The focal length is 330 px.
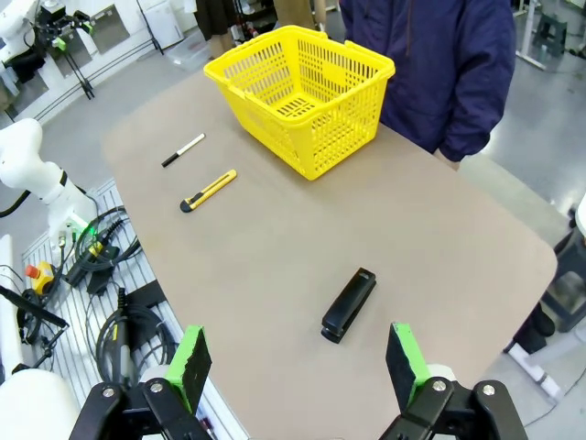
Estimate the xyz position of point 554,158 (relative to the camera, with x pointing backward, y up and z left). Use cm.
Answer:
(-168.2, 46.4, -173.4)

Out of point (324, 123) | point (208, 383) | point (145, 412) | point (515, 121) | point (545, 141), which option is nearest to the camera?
point (145, 412)

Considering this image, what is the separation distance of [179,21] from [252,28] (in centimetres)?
131.3

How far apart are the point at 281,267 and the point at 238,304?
99mm

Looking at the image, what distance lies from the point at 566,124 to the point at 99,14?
483.5 cm

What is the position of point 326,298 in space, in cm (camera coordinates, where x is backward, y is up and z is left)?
(-52.6, -11.3, -5.4)

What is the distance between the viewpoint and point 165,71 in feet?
10.270

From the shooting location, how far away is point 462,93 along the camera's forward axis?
0.656m

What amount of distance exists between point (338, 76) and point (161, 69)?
3.286 meters

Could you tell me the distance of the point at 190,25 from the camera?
354.3cm

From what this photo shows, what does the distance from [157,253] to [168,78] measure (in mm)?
3019

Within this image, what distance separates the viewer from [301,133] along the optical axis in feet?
1.738

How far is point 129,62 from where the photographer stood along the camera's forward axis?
3555mm

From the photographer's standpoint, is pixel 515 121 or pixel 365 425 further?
pixel 515 121

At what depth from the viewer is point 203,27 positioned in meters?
1.989

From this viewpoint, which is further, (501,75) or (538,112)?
(538,112)

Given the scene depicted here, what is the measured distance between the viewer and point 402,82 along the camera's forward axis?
28.26 inches

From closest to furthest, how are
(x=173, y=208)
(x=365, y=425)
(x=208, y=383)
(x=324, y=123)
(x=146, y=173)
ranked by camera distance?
(x=365, y=425) < (x=324, y=123) < (x=208, y=383) < (x=173, y=208) < (x=146, y=173)

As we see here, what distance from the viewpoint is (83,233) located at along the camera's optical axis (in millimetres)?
868

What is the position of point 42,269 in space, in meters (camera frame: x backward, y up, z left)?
(-0.789, -0.125, 0.750)

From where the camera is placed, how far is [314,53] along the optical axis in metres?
0.702

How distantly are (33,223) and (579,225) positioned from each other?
338.5 centimetres

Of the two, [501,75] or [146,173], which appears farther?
[146,173]
